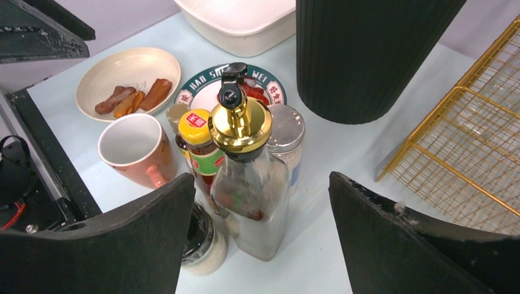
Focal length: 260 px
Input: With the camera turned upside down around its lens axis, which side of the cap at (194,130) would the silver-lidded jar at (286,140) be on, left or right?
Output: Left.
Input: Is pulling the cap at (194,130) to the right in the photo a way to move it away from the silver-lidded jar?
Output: No.
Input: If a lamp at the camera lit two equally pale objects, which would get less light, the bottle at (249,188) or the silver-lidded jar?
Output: The silver-lidded jar.
